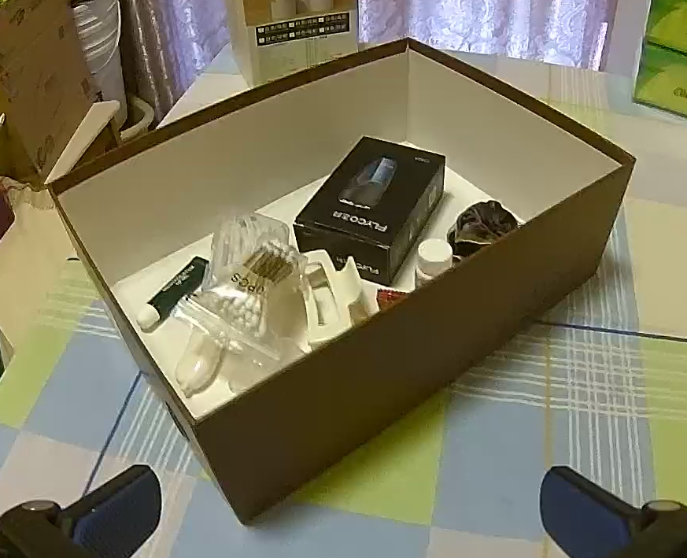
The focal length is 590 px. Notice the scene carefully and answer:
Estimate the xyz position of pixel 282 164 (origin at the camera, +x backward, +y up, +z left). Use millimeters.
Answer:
(-513, 102, 54)

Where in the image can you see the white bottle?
(433,257)

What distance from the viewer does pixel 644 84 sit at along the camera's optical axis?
64.2cm

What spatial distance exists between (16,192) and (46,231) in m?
0.150

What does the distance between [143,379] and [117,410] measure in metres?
0.030

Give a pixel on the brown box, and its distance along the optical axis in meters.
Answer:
(419,330), 0.316 meters

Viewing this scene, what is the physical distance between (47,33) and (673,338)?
1282mm

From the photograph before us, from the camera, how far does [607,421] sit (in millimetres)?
367

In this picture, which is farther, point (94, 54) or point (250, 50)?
point (94, 54)

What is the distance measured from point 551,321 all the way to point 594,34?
4.164 feet

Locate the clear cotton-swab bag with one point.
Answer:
[246,299]

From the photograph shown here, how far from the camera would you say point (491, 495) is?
335mm

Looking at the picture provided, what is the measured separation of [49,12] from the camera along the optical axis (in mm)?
1089

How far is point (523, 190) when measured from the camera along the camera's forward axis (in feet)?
1.592

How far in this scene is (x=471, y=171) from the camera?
0.531 meters

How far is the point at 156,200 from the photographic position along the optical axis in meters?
0.451

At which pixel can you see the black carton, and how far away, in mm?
[372,205], 456 mm

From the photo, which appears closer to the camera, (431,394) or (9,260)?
(431,394)

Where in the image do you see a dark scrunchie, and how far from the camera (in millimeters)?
[478,220], 455 millimeters

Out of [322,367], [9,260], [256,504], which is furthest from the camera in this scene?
[9,260]

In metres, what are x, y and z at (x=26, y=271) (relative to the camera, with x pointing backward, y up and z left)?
(-0.896, 0.022, 0.537)

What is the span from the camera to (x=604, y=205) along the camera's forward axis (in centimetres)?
38.6
